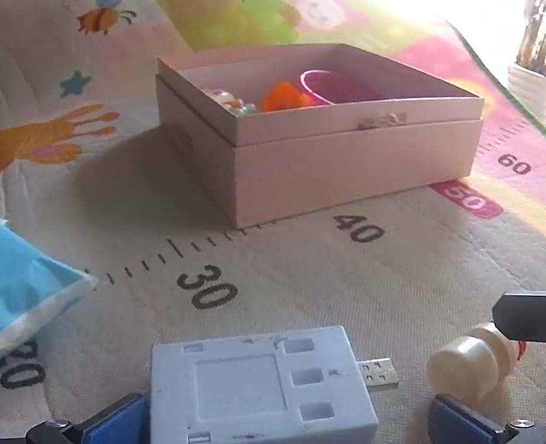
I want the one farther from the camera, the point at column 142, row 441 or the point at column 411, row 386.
point at column 411, row 386
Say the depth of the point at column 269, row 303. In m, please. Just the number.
0.209
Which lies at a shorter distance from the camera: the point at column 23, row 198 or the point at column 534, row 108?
point at column 23, row 198
